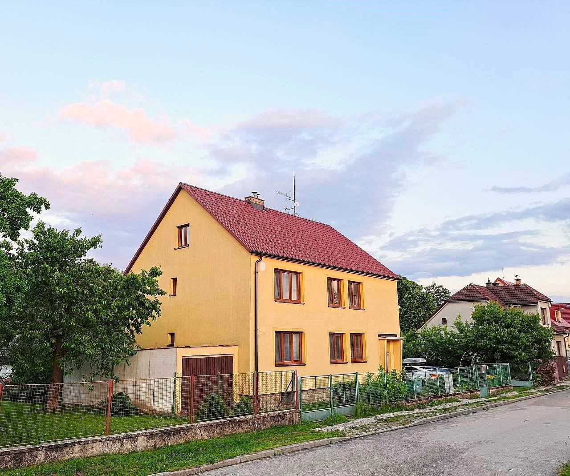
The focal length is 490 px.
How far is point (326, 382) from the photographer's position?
17875 millimetres

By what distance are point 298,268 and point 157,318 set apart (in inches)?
282

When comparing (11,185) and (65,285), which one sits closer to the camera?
(11,185)

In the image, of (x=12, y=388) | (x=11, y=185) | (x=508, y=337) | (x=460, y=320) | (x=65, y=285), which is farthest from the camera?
(x=460, y=320)

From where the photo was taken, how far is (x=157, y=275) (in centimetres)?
1970

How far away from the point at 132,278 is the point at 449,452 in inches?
494

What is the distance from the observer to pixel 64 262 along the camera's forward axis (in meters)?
17.6

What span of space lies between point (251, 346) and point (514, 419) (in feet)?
31.8

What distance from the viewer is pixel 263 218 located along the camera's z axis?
24.4 metres

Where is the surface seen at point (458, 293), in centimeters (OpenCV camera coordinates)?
(1492, 480, 4200)

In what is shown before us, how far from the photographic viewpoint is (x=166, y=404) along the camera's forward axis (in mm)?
14602

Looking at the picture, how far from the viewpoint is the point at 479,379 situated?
2438cm

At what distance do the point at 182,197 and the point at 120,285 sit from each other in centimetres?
628

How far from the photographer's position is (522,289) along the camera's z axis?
141 feet

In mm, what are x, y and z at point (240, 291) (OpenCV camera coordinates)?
(-1811, 2154, 19812)

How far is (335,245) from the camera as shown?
26906mm

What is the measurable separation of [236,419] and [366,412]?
5.53 metres

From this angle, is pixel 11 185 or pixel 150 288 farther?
pixel 150 288

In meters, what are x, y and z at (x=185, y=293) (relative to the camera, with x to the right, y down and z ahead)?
(-4.50, 2.51, 22.12)

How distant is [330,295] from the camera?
23500 millimetres

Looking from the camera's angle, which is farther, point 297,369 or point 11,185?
point 297,369

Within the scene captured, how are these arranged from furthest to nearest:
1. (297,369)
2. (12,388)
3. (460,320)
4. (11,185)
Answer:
(460,320) > (297,369) > (11,185) > (12,388)

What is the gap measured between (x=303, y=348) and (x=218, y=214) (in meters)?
6.97
